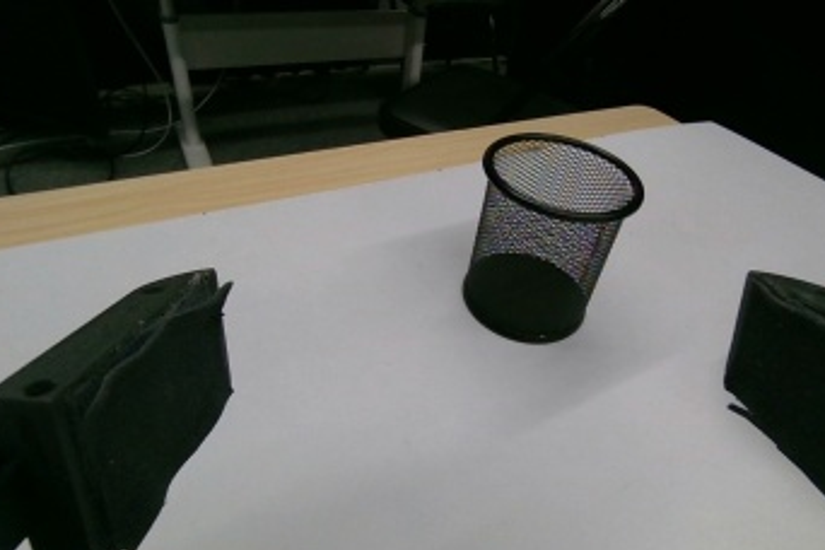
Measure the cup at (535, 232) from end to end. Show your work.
Physical size ~ 12.8 cm
Edges: (489, 327), (581, 141)
Apparent size = sqrt((581 - 489)**2 + (327 - 141)**2) = 208 px
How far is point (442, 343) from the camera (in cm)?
31.6
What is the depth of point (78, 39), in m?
1.22
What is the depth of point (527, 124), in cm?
61.7
